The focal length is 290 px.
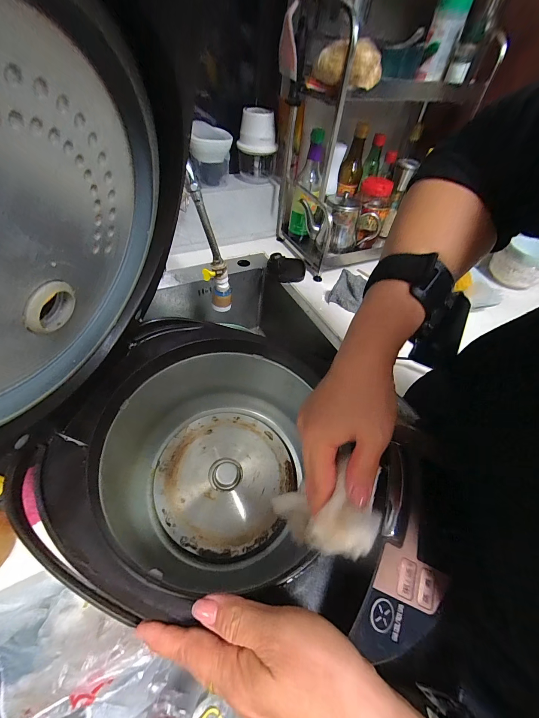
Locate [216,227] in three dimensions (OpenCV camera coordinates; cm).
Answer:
(-14.2, -35.1, 77.6)

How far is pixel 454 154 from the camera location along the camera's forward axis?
0.236 meters

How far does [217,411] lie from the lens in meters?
0.417

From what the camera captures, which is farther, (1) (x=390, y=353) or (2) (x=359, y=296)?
(2) (x=359, y=296)

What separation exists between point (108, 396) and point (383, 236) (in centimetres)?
91.5

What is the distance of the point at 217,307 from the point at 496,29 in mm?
852

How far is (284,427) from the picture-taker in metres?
0.414

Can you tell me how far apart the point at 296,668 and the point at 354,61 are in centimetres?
78.1

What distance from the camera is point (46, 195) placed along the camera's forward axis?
0.156m

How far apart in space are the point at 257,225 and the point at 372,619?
2.792 ft

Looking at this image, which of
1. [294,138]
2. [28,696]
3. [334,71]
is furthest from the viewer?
[294,138]

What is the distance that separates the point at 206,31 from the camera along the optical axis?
77.7 centimetres

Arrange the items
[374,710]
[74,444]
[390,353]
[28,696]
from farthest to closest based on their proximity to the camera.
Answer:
[28,696]
[74,444]
[390,353]
[374,710]

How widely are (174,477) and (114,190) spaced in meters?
0.307

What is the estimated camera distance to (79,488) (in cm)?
23.1

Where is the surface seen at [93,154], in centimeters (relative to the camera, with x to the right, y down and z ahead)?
(-10.3, -12.0, 17.0)

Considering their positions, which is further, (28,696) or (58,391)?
(28,696)

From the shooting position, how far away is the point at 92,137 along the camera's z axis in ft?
0.542

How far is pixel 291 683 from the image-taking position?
14.2 cm

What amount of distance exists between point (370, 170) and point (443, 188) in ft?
2.374

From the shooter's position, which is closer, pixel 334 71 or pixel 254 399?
pixel 254 399

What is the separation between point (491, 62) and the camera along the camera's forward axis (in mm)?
676

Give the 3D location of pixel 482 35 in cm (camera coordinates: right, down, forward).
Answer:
(45.6, -69.5, 62.3)
